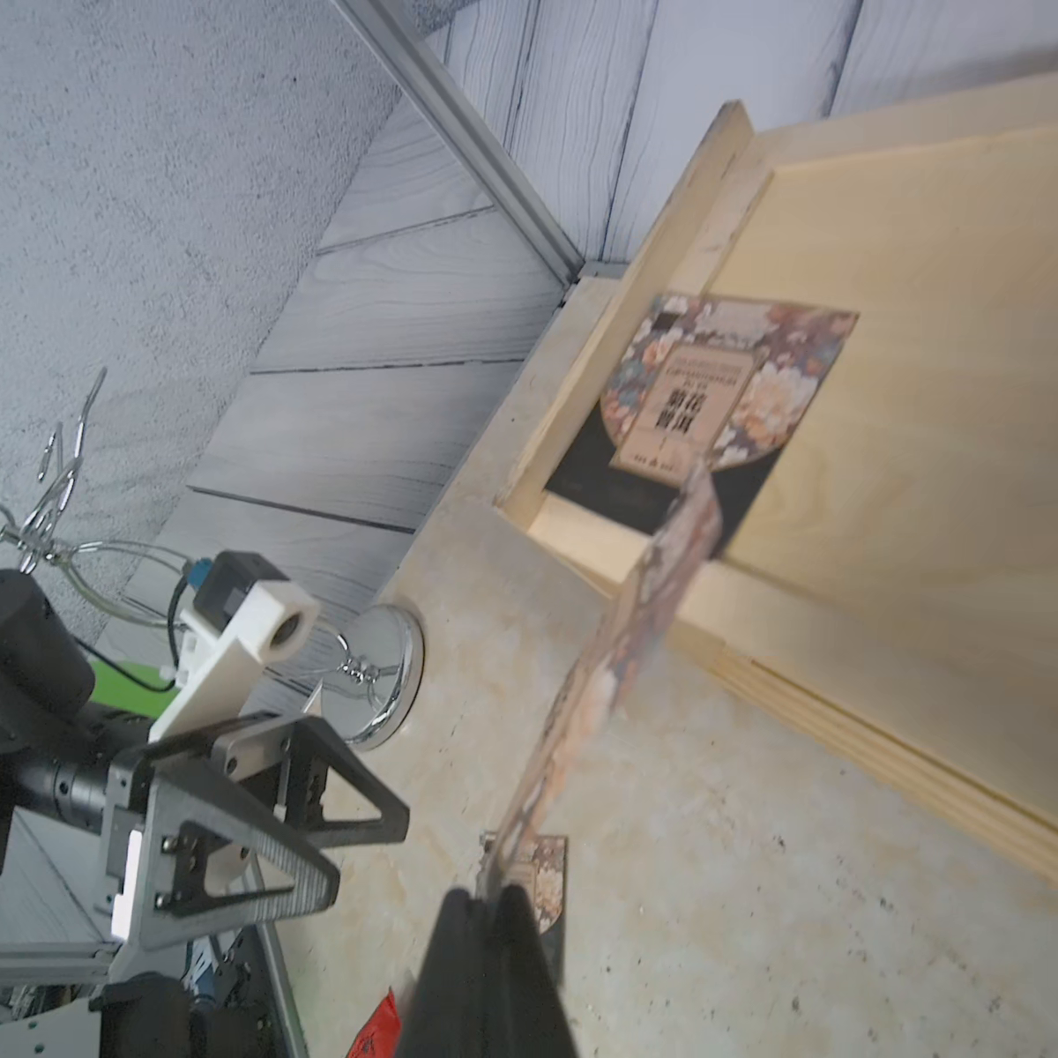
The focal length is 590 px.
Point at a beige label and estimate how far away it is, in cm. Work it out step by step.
Position in the image: (694, 391)
Endpoints: (649, 477), (717, 348)
Size in the image = sqrt((717 - 649)^2 + (477 - 348)^2) = 146 px
Physical size: about 4.9 cm
Depth = focal length * physical size / size in the image = 590 * 4.9 / 146 = 19.8 cm
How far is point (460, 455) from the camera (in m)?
0.735
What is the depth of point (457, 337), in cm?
67.4
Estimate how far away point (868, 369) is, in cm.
17.3
